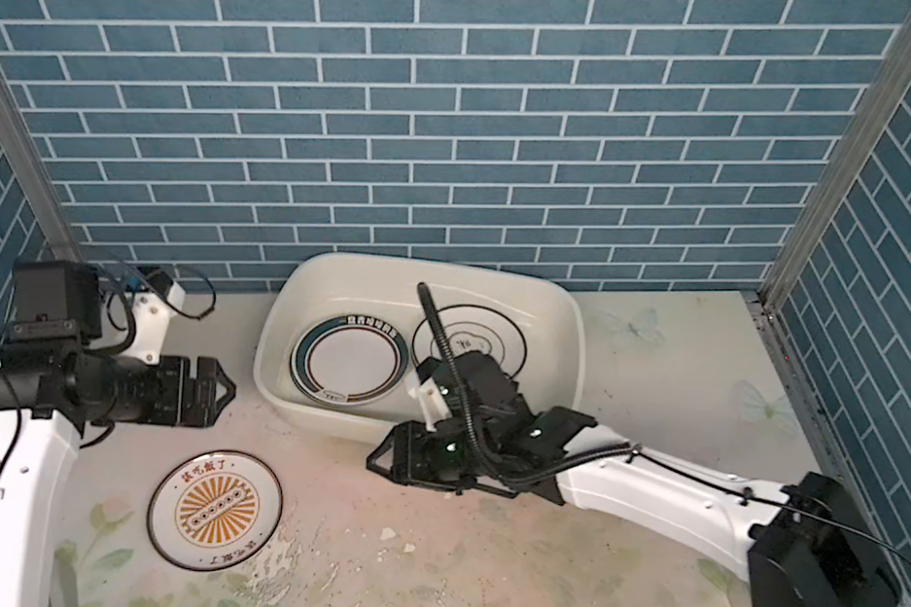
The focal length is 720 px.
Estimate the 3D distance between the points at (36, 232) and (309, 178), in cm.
43.4
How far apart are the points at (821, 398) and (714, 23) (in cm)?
61.3
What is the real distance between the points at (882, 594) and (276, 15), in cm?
87.4
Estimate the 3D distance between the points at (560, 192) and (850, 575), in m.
0.735
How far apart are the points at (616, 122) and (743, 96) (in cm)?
17.1
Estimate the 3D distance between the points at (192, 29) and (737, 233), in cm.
88.8
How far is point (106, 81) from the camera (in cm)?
96.9
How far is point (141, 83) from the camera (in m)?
0.973
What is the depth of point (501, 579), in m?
0.917
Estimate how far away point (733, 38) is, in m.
0.925
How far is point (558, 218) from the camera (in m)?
1.147
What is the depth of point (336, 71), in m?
0.957
